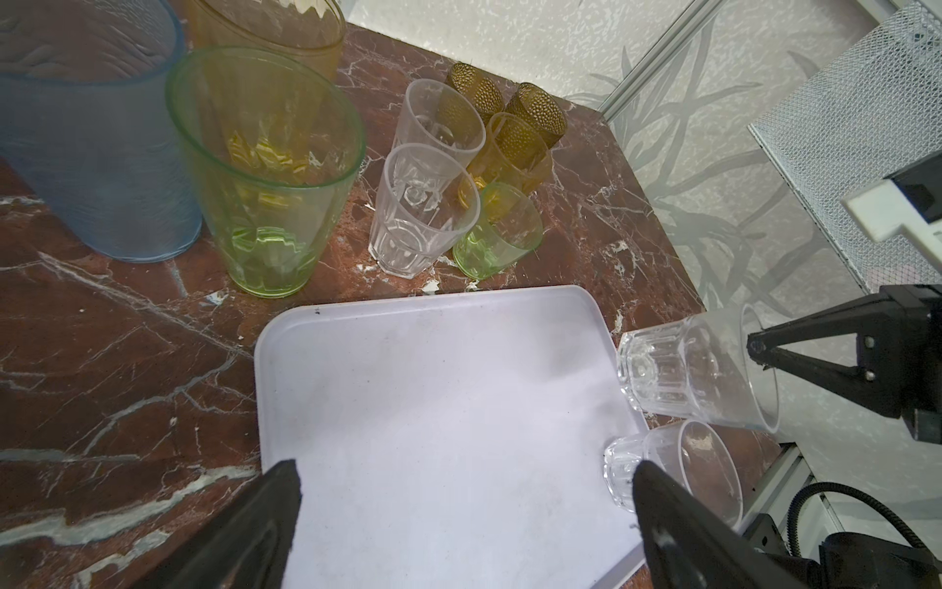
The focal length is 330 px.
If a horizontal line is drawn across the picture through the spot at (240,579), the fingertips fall above it.
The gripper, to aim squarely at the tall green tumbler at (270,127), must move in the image up.
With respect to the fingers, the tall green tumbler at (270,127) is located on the left.
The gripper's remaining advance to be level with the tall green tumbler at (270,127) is 159 mm.
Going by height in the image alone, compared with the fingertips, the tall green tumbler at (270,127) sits higher.
